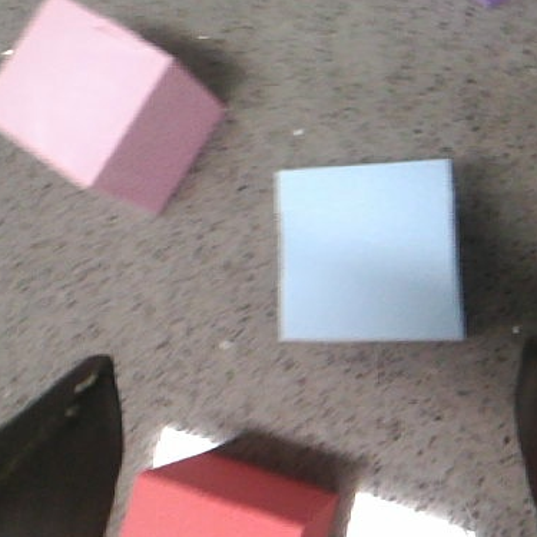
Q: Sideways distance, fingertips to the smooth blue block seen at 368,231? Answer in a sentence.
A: It comes to 1.5 centimeters right.
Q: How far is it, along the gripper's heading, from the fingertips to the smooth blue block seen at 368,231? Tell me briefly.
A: Approx. 11.7 centimeters.
